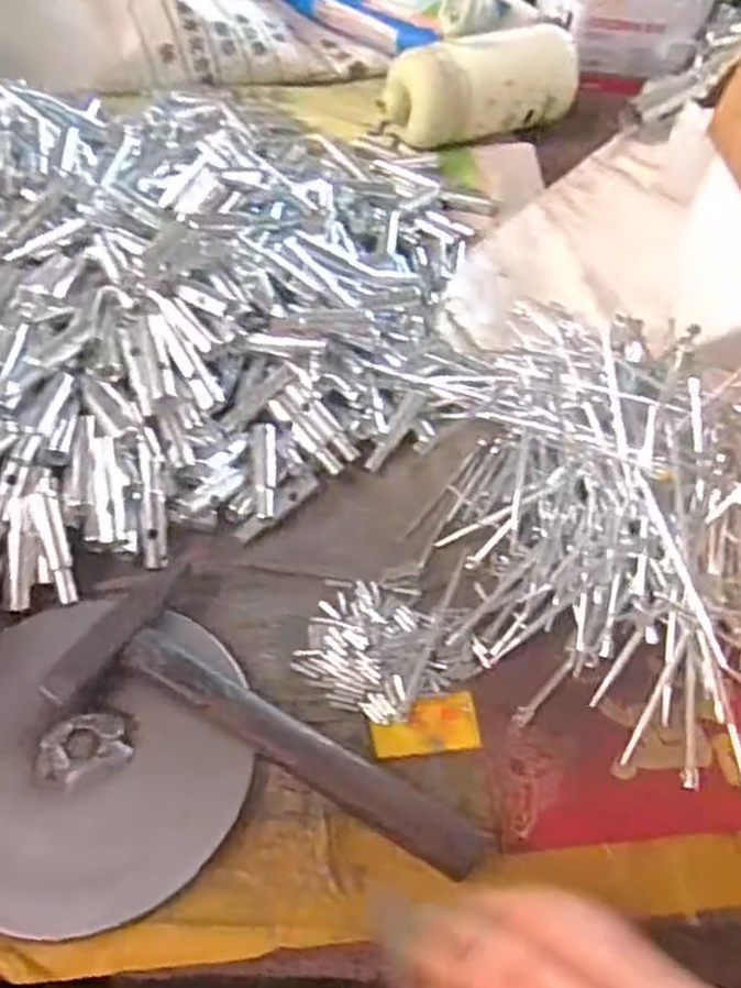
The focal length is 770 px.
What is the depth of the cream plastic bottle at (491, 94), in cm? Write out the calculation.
Edge pixels: (380, 104), (579, 68)
True size across the line of sight ≈ 15.2 cm
Size in pixels = √((579 - 380)² + (104 - 68)²) = 202 px
Depth = focal length × true size / size in pixels = 770 × 15.2 / 202 = 57.9 cm
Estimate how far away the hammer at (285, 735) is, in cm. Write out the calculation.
Edge pixels: (142, 586), (466, 878)
True size across the line of sight ≈ 17.5 cm
Size in pixels = √((466 - 142)² + (878 - 586)²) = 436 px
Depth = focal length × true size / size in pixels = 770 × 17.5 / 436 = 30.9 cm
